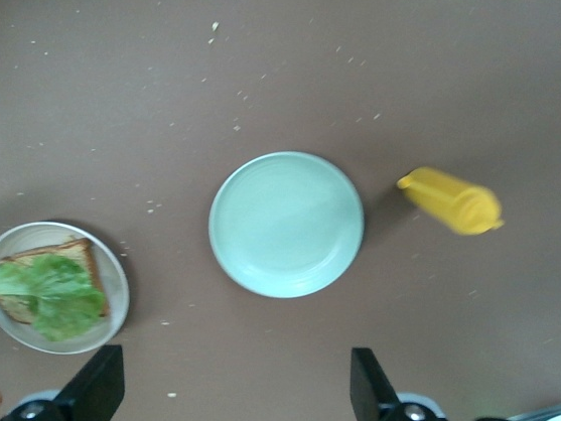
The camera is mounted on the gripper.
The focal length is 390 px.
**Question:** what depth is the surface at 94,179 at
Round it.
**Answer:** ~51 centimeters

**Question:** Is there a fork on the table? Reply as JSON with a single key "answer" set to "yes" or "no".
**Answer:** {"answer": "no"}

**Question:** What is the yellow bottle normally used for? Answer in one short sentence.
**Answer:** It is normally used for squeezing out a sauce such as mustard.

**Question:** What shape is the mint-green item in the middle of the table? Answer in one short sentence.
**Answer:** It is round.

